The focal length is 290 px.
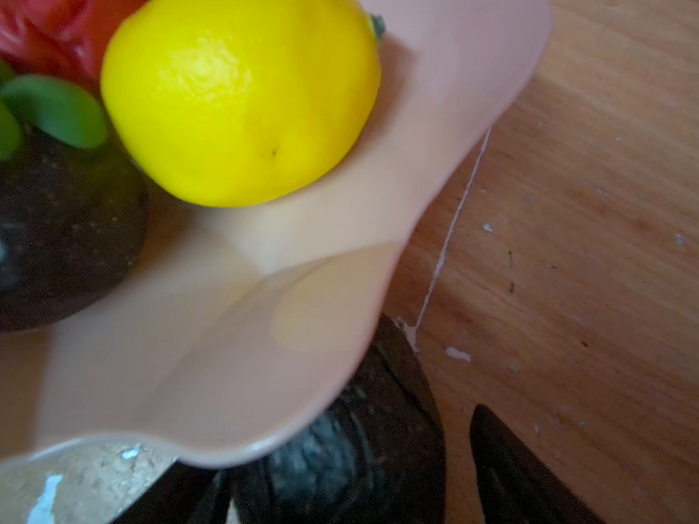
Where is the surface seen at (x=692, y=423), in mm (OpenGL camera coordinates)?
(132, -58, -110)

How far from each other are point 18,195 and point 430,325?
12.7cm

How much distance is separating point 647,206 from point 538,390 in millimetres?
96

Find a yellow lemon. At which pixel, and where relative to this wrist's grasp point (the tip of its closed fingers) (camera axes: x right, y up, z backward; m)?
(237, 99), offset (-0.030, 0.086, 0.025)

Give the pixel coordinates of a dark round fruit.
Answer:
(382,398)

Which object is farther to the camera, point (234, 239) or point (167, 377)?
point (234, 239)

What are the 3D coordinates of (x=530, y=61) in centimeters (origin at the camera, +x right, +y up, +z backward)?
(4.3, 4.4, -6.7)

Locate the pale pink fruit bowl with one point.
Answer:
(264,318)

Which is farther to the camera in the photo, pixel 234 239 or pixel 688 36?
pixel 688 36

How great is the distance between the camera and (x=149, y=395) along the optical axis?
6.9 cm

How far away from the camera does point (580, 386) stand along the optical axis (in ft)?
0.375

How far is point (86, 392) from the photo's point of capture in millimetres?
72

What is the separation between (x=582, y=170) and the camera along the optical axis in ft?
0.444

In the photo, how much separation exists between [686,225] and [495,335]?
10.2cm

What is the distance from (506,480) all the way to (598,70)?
18.7cm

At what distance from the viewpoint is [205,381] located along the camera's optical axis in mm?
64

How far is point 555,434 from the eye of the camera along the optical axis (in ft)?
0.363

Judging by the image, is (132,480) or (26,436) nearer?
(26,436)

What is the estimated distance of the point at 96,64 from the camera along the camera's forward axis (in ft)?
0.291

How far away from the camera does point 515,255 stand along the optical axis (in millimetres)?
127
